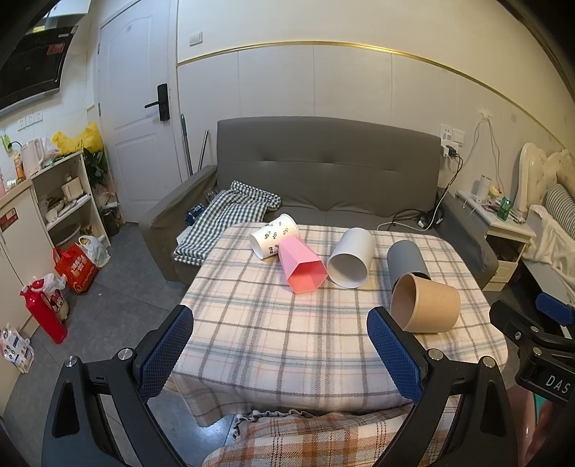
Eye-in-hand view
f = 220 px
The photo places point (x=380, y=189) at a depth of 95.1 cm.
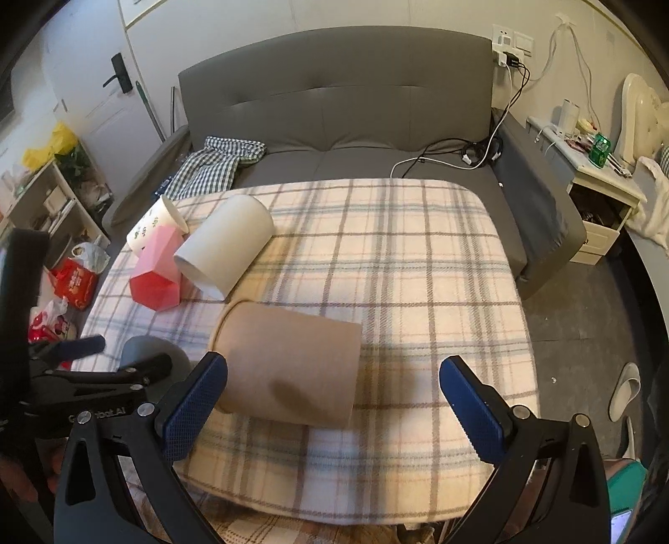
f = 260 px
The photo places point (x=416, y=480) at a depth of 14.0 cm.
